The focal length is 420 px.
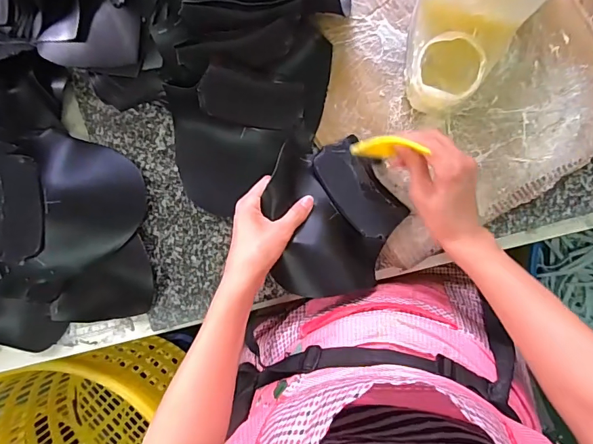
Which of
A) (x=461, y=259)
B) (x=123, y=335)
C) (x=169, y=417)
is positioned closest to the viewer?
(x=169, y=417)

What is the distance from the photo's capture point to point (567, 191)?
0.491 m

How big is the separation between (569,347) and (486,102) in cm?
27.5

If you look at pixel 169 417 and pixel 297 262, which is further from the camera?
pixel 297 262

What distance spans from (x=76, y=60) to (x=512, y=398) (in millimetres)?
600

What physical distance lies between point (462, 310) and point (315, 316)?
6.78 inches

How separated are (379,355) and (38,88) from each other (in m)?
0.535

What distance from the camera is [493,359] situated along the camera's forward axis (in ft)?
1.366

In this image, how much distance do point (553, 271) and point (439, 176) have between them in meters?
0.845

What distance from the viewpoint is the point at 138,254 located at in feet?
1.779

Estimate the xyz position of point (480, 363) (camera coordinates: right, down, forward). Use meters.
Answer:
(0.178, 0.136, 0.406)

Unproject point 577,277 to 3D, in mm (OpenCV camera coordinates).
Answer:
(691, 136, 1034)

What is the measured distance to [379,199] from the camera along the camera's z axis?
506 millimetres

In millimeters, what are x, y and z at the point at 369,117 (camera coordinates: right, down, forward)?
(87, -125, 505)

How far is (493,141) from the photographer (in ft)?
1.605

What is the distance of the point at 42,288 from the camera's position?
558 mm

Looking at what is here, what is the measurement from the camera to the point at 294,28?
459 mm

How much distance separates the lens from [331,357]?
0.418 metres

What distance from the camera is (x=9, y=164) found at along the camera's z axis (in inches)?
19.23

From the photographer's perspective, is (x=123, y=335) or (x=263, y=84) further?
(x=123, y=335)

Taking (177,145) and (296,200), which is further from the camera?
(177,145)

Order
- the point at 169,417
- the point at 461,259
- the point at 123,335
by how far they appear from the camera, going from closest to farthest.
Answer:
the point at 169,417 < the point at 461,259 < the point at 123,335

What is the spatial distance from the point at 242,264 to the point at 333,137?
7.72 inches
